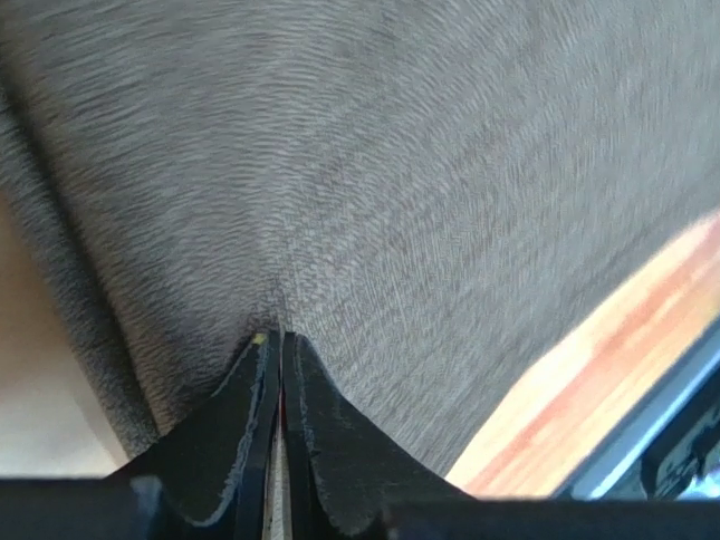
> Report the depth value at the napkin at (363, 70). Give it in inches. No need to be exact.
5in
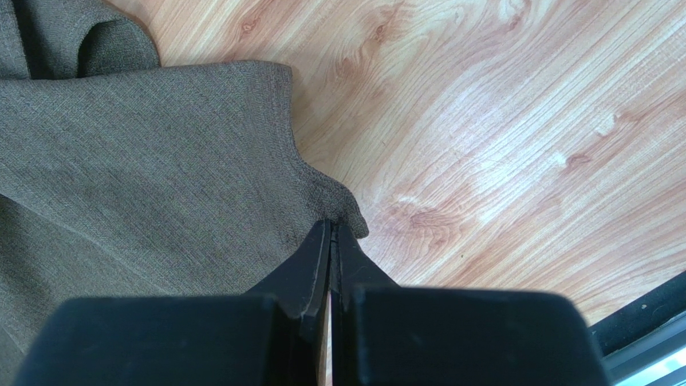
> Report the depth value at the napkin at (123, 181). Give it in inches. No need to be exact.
8in
